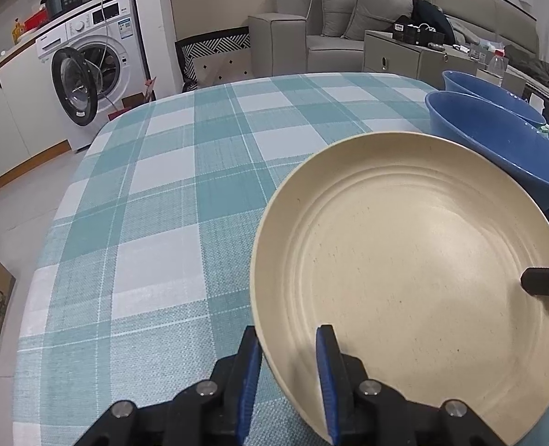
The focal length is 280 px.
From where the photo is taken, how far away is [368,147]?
0.174 m

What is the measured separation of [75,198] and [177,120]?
7.72 inches

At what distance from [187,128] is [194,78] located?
1836 mm

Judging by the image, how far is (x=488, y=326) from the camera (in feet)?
0.398

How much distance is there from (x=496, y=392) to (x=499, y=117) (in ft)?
0.947

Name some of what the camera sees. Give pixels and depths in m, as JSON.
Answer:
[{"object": "cream plate", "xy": [409, 277], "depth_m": 0.144}, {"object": "checked counter", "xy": [146, 212], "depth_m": 0.252}]

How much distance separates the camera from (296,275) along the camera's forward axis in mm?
144

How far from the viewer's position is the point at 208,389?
0.070m

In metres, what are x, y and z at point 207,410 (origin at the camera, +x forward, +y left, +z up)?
(0.064, 0.019, -0.050)

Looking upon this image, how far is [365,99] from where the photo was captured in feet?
1.403

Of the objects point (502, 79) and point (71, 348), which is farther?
point (502, 79)

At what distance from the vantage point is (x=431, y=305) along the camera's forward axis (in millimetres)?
134

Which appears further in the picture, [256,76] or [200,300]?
[256,76]

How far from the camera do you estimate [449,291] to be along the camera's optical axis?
13.8 centimetres

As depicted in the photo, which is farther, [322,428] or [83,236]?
[83,236]

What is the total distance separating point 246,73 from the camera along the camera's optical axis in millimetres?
1948

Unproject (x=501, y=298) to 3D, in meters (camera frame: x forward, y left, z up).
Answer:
(0.129, -0.140, -0.042)

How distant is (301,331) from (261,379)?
0.043m
